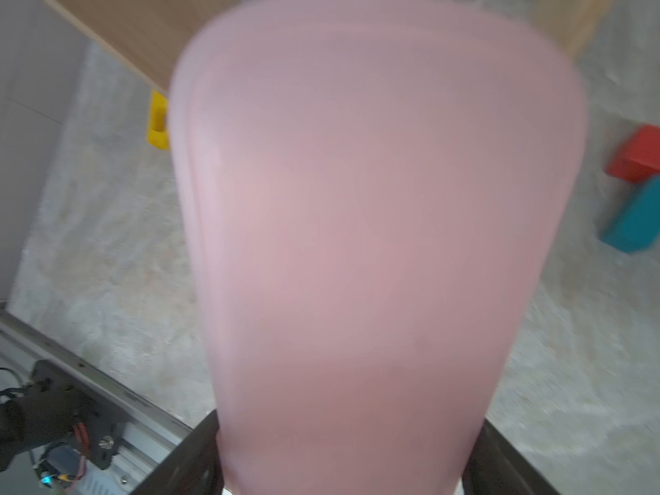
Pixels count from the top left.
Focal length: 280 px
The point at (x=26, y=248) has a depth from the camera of 20.9 inches.
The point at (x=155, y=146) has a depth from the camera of 16.8 inches.
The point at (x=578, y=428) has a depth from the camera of 8.3 inches.
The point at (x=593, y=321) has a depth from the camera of 8.7 inches.
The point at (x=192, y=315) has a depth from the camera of 14.7 inches.
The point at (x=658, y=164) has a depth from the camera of 8.0 inches.
